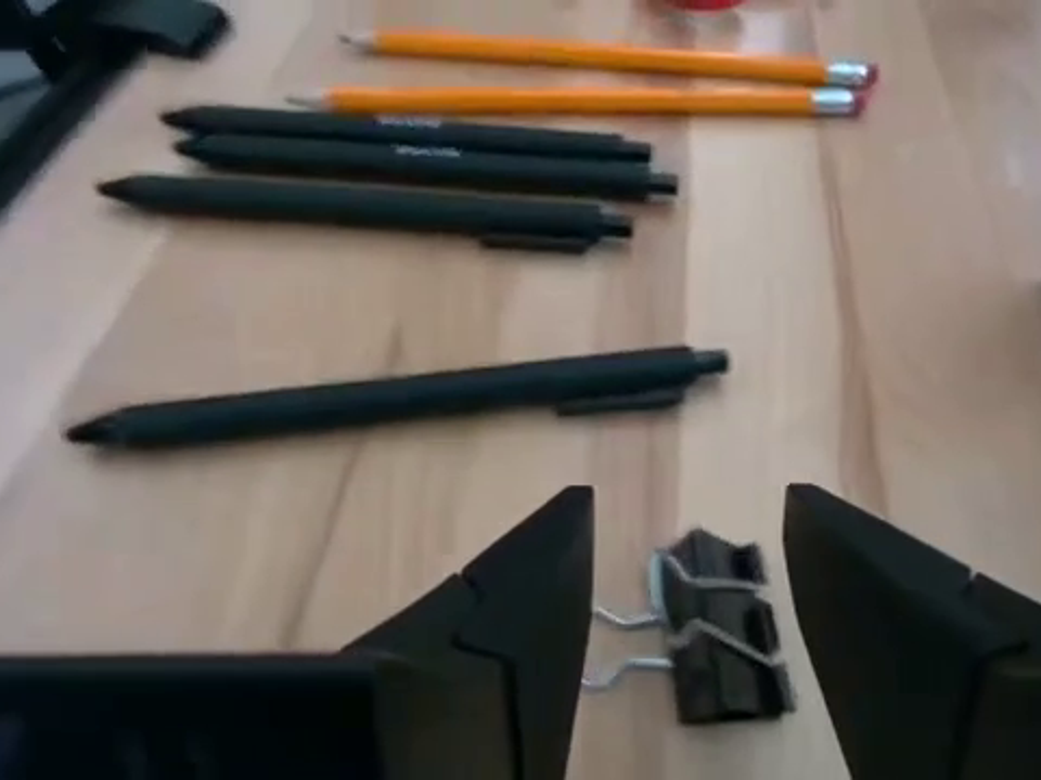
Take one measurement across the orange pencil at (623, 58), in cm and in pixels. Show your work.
Actual size ≈ 18.7 cm
Edge pixels: (341, 38), (875, 76)
Size in the image = √((875 - 341)² + (76 - 38)²) = 535 px
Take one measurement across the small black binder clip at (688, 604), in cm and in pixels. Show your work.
Actual size ≈ 3.6 cm
Edge pixels: (688, 534), (688, 722)
Size in the image = 722 - 534 = 188 px
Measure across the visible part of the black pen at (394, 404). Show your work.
Actual size ≈ 14.3 cm
Edge pixels: (68, 437), (724, 372)
Size in the image = √((724 - 68)² + (437 - 372)²) = 659 px
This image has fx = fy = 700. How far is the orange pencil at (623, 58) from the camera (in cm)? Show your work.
Distance from the camera = focal length × actual size / size in the image = 700 × 18.7 / 535 = 24.5 cm
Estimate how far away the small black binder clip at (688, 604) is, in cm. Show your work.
Distance from the camera = focal length × actual size / size in the image = 700 × 3.6 / 188 = 13.4 cm
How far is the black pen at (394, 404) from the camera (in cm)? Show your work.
Distance from the camera = focal length × actual size / size in the image = 700 × 14.3 / 659 = 15.2 cm
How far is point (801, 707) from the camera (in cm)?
13.1
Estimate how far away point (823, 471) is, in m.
0.160
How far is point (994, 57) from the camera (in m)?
0.270
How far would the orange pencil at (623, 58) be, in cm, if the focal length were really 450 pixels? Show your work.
Distance from the camera = focal length × actual size / size in the image = 450 × 18.7 / 535 = 15.7 cm
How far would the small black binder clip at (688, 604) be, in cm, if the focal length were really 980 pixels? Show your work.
Distance from the camera = focal length × actual size / size in the image = 980 × 3.6 / 188 = 18.8 cm
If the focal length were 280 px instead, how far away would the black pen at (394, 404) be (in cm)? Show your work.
Distance from the camera = focal length × actual size / size in the image = 280 × 14.3 / 659 = 6.1 cm
